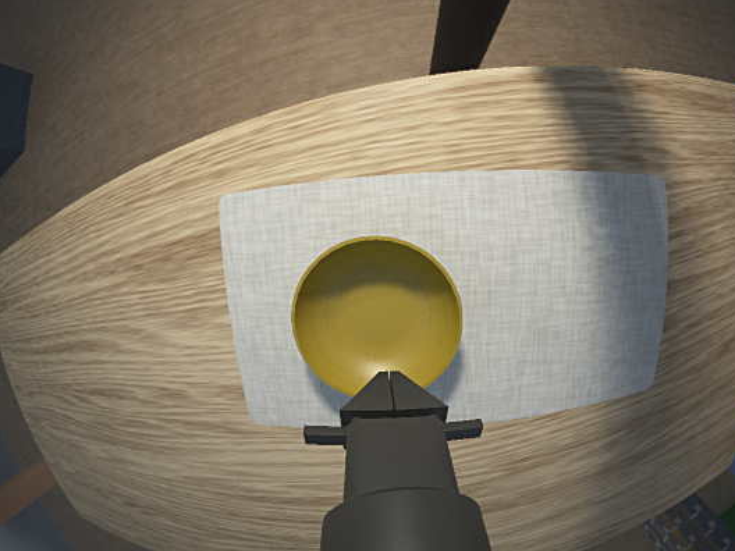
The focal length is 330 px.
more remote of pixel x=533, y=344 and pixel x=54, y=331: pixel x=54, y=331
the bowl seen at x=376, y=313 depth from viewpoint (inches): 11
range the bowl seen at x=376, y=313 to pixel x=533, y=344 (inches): 6
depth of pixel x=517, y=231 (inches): 10
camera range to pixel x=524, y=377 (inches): 11
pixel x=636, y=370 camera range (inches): 11
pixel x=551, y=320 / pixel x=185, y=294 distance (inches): 14
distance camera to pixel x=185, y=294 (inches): 12
